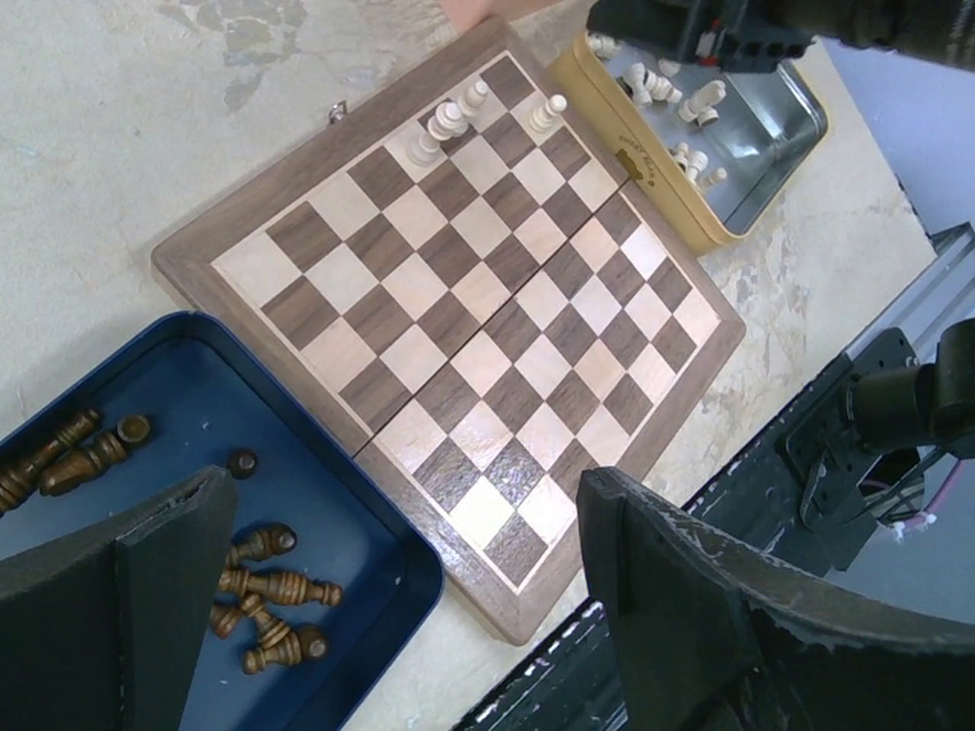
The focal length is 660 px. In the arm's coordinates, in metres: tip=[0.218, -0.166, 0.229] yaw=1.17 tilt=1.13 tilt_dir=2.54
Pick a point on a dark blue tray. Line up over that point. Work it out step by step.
Dark blue tray: at (180, 376)
Where the gripper would land: (266, 517)
Error right in the picture ≈ -0.049 m
Error up in the picture ≈ 0.068 m
Picture right, in the arm's axes = (cos(yaw), sin(yaw)) = (cos(1.17), sin(1.17)) = (0.390, 0.921)
Picture up, in the arm's axes = (-sin(yaw), cos(yaw)) = (-0.921, 0.390)
Move = error right · picture right + error up · picture up = -0.049 · (0.390, 0.921) + 0.068 · (-0.921, 0.390) = (-0.082, -0.019) m
Target = tip + move = (0.218, -0.166) + (-0.082, -0.019) = (0.136, -0.185) m
Length of the move = √((-0.082)² + (-0.019)²) = 0.084 m
Lined up to begin with (within 0.02 m)? 0.084 ≥ 0.02, so no
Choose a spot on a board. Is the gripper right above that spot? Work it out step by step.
Board: at (480, 311)
Where the gripper would land: (266, 517)
Error right in the picture ≈ 0.111 m
Error up in the picture ≈ 0.122 m
Picture right, in the arm's axes = (cos(yaw), sin(yaw)) = (cos(1.17), sin(1.17)) = (0.390, 0.921)
Picture up, in the arm's axes = (-sin(yaw), cos(yaw)) = (-0.921, 0.390)
Move = error right · picture right + error up · picture up = 0.111 · (0.390, 0.921) + 0.122 · (-0.921, 0.390) = (-0.069, 0.150) m
Target = tip + move = (0.218, -0.166) + (-0.069, 0.150) = (0.149, -0.016) m
Length of the move = √((-0.069)² + 0.150²) = 0.165 m
Lined up (within 0.02 m)? 0.165 ≥ 0.02, so no
